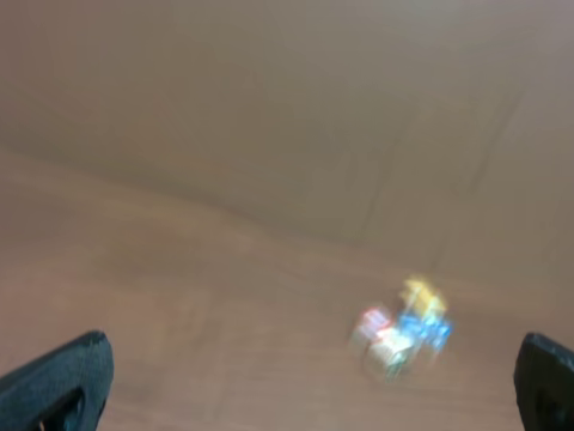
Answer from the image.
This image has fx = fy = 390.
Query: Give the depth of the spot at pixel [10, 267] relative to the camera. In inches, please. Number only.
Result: 14.9
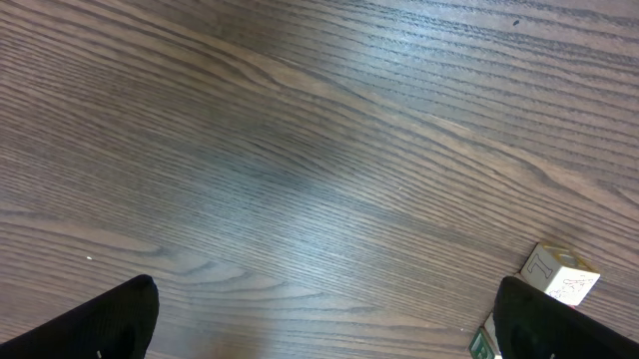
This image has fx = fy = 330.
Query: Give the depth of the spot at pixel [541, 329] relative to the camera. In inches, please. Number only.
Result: 2.9
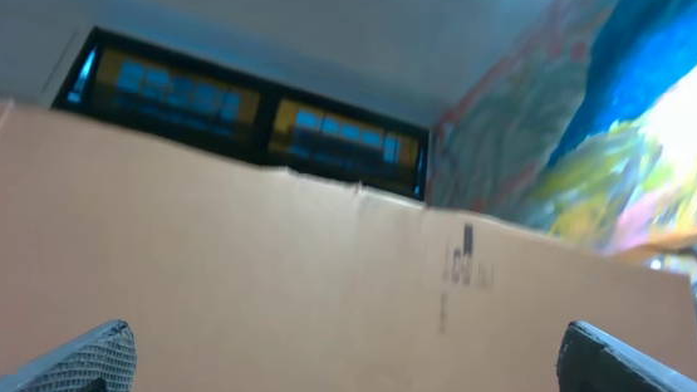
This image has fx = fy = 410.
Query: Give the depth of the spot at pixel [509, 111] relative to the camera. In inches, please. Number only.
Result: 82.3
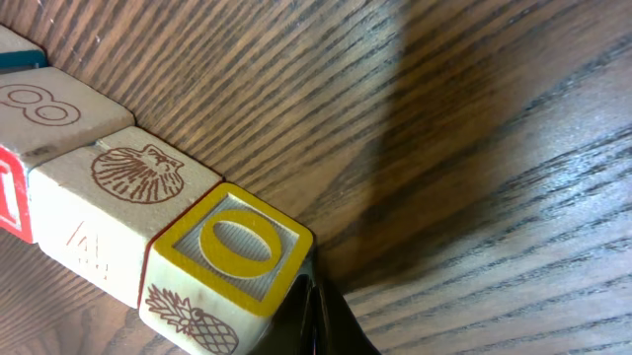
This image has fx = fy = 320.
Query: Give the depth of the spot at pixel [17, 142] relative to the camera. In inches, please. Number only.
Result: 2.8
